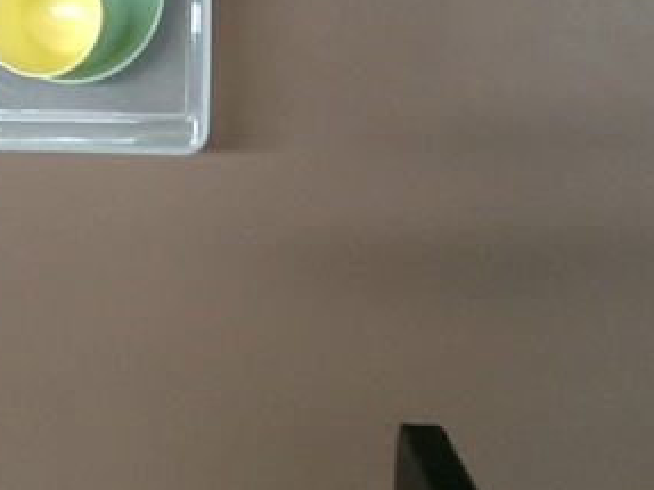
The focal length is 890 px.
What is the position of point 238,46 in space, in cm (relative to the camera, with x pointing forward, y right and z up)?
(59.5, -6.1, 13.6)

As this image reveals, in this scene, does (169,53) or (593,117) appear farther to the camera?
(593,117)

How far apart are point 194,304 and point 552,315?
0.824 feet

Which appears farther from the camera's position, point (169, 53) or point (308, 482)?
point (308, 482)

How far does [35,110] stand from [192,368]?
0.214 m

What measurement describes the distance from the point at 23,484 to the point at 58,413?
2.37 inches

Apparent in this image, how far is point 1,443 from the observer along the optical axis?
632 millimetres

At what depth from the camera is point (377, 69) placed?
0.608 m

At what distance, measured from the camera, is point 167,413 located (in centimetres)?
64.2

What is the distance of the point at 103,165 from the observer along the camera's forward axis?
1.970 ft

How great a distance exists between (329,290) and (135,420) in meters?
0.168

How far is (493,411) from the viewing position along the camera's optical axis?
2.191ft

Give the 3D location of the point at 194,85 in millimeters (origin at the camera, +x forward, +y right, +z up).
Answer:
(587, -89, 108)

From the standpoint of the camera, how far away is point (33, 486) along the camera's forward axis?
64.2cm

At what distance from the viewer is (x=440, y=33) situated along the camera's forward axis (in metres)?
0.608

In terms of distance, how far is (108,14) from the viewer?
1.738 ft

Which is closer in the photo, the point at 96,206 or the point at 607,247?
the point at 96,206

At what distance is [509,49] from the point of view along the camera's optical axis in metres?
0.615

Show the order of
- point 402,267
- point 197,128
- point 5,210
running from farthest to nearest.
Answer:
point 402,267 → point 5,210 → point 197,128

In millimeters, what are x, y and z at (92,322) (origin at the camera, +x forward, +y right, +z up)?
(622, -167, -55)

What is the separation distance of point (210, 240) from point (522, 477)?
11.10 inches

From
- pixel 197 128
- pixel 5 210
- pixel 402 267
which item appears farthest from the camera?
pixel 402 267

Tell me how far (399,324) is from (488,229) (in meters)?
0.091
